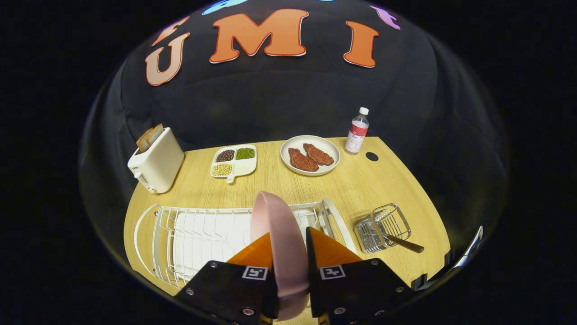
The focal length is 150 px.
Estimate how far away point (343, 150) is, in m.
0.545
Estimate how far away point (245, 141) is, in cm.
64.8
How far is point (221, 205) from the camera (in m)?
0.342
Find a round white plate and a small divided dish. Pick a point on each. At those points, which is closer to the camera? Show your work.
Round white plate: pixel (295, 142), depth ≈ 54.6 cm
Small divided dish: pixel (243, 165), depth ≈ 45.3 cm
Depths: 45.3 < 54.6
Answer: small divided dish
